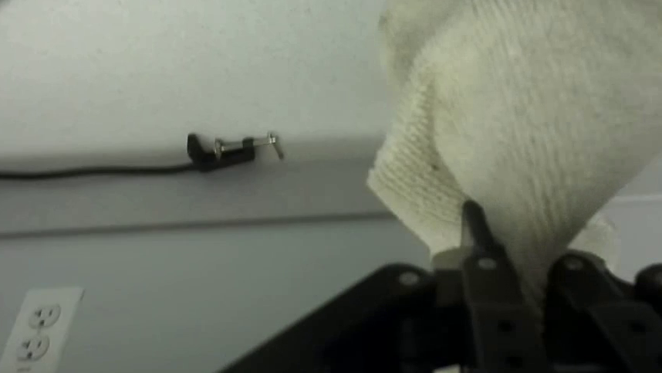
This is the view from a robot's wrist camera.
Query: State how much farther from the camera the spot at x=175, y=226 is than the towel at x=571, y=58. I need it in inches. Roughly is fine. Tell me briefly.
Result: The spot at x=175, y=226 sits deeper in the scene than the towel at x=571, y=58, by 26 inches.
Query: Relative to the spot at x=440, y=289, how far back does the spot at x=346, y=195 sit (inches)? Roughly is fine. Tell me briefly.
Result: The front-to-back separation from the spot at x=440, y=289 back to the spot at x=346, y=195 is 26 inches.
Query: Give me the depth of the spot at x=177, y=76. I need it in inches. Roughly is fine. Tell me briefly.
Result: Along the camera's viewing axis, the spot at x=177, y=76 is 28 inches out.
